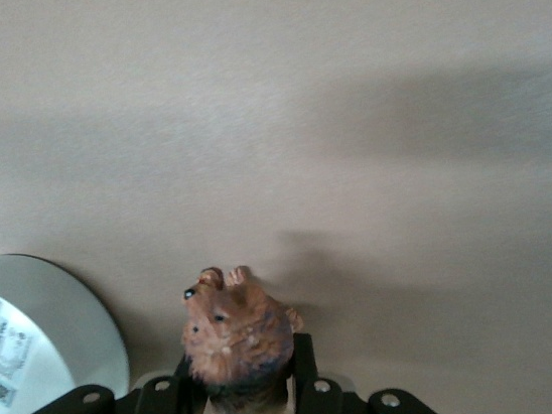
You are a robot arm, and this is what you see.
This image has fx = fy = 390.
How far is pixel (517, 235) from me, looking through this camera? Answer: 0.154 meters
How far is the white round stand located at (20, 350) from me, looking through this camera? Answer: 0.185 meters
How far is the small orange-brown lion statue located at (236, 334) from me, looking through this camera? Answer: 0.116 meters
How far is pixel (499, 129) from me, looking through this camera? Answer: 0.148 meters
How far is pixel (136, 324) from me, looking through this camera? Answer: 0.203 meters
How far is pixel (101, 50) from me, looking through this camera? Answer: 0.175 meters
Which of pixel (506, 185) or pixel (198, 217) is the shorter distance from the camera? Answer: Pixel (506, 185)
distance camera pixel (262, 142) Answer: 0.168 meters
